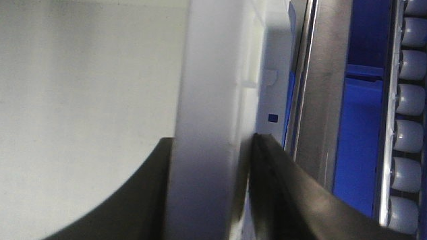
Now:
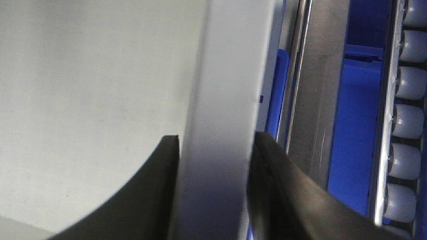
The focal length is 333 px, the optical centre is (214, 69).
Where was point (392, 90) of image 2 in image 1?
[392, 106]
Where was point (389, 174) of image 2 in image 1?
[392, 187]
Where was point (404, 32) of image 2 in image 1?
[402, 51]
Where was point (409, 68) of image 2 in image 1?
[408, 85]
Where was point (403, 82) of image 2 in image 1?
[403, 99]
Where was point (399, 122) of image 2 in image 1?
[400, 136]
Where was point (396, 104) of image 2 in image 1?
[396, 120]
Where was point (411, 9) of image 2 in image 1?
[408, 30]
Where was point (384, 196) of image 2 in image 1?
[387, 208]
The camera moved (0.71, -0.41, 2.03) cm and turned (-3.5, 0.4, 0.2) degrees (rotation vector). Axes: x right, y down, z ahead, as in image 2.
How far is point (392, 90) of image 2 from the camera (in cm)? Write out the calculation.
In image 1: (392, 106)
Lens distortion: small
Corrected for the turn = (392, 106) rotated by (3.5, -0.4, -0.2) degrees = (388, 85)
Disparity in y = 85 − 90 = -5 px, too small to triangulate
Depth by eye ≈ 31.7 cm
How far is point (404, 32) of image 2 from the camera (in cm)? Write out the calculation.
In image 1: (402, 51)
Lens distortion: small
Corrected for the turn = (402, 51) rotated by (3.5, -0.4, -0.2) degrees = (400, 30)
Disparity in x = 400 − 404 = -4 px, too small to triangulate
Depth by eye ≈ 32.7 cm
